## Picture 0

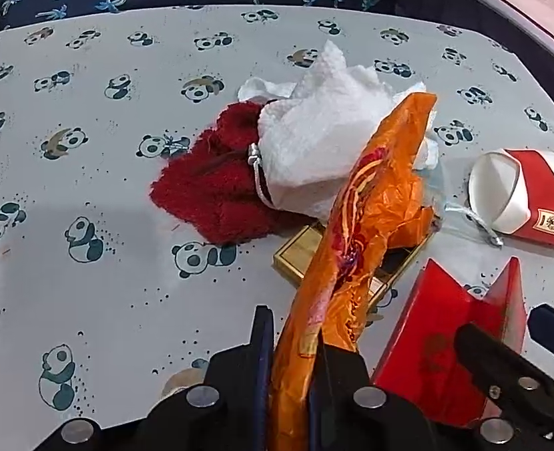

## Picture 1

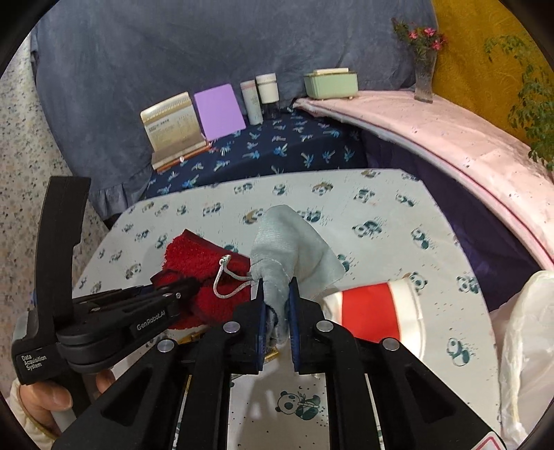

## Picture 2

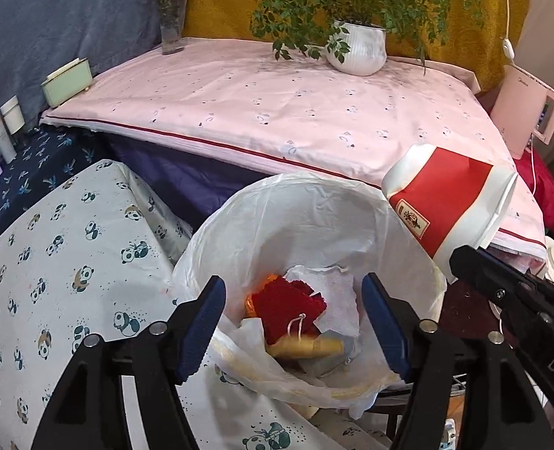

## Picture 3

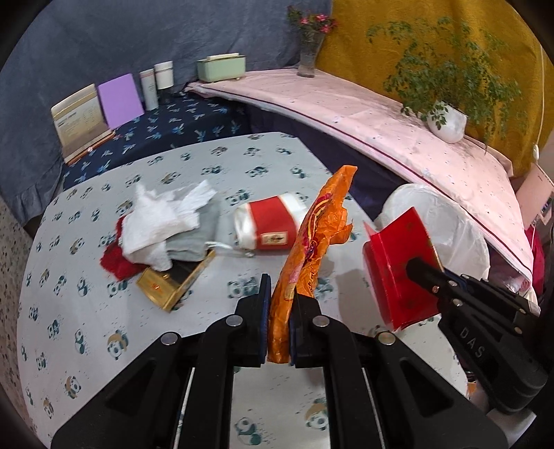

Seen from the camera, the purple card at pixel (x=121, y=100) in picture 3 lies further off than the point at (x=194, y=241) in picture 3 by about 35.7 cm.
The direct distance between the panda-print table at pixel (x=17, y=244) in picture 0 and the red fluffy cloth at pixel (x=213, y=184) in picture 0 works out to 12.9 cm.
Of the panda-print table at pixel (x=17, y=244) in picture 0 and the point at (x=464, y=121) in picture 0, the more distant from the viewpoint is the point at (x=464, y=121) in picture 0.
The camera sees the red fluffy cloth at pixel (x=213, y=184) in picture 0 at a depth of 22.4 cm.
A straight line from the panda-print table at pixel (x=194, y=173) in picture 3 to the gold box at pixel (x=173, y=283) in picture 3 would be 22.0 cm long.
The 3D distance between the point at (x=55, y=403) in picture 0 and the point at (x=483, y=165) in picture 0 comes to 29.0 cm.
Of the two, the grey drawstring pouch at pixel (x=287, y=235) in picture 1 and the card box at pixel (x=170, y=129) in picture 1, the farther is the card box.
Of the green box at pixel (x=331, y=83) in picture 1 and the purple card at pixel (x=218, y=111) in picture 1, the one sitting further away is the purple card.
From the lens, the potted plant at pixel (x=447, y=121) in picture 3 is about 49.6 cm away.
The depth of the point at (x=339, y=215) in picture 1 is 28.5 cm.
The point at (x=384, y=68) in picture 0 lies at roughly 34.9 cm from the camera.
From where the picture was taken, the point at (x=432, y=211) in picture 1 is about 26.0 cm away.
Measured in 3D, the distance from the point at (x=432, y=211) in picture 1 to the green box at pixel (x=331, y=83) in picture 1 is 64.1 cm.
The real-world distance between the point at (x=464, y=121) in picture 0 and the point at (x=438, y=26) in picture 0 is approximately 19.8 cm.
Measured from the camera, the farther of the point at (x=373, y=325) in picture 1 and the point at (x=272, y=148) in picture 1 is the point at (x=272, y=148) in picture 1.
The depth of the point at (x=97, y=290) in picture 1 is 26.8 cm.
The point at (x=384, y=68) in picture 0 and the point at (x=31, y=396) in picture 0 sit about 36.8 cm from each other.
